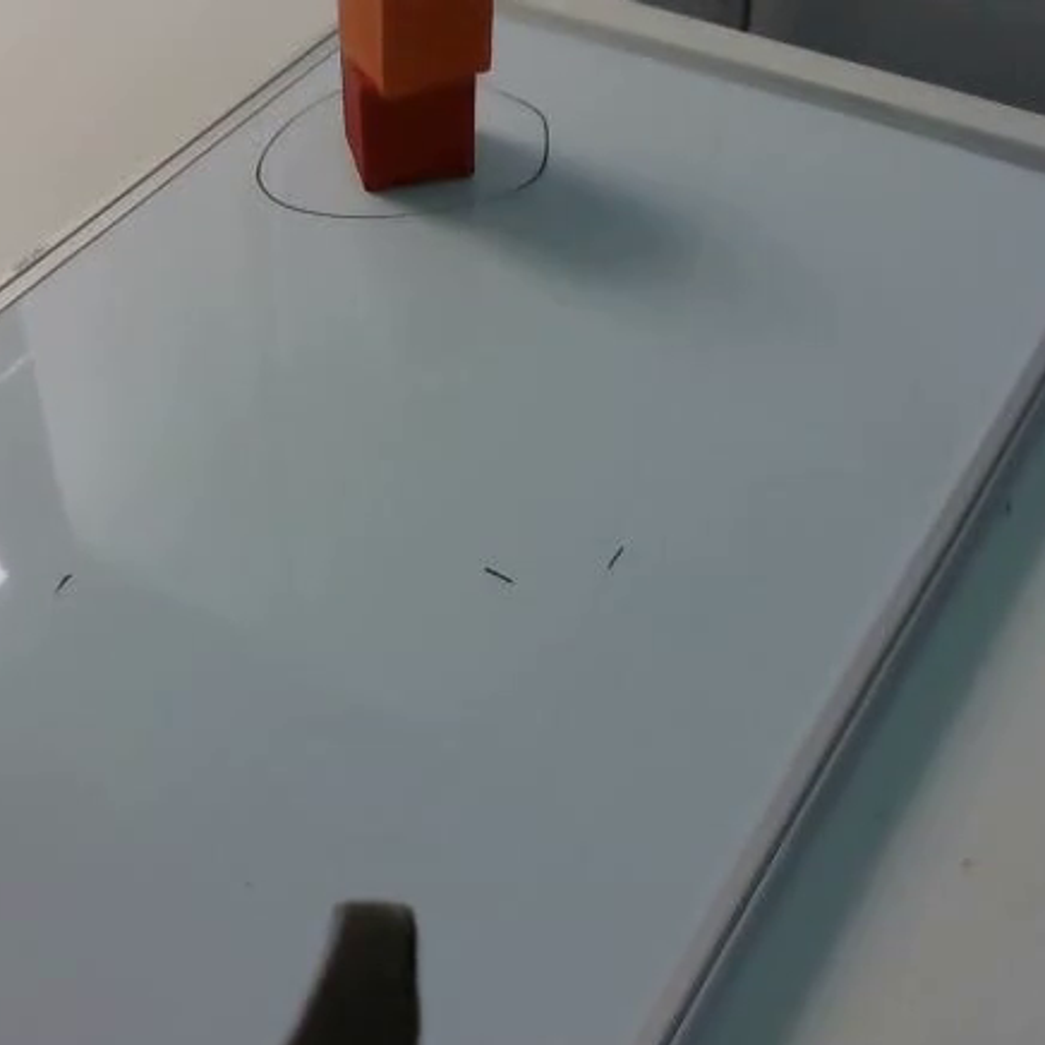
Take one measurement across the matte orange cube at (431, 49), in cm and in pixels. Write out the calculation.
Real span ≈ 6.3 cm
Edge pixels: (341, 49), (490, 49)
Span in the image = 490 − 341 = 149 px
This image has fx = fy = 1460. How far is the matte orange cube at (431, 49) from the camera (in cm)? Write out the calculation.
Depth = focal length × real span ÷ span in the image = 1460 × 6.3 ÷ 149 = 61.7 cm
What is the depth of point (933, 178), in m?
0.647
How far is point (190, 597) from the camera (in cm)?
50.2
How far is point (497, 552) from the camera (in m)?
0.510
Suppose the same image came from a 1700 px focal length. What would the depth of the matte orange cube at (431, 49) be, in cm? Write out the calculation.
Depth = focal length × real span ÷ span in the image = 1700 × 6.3 ÷ 149 = 71.9 cm
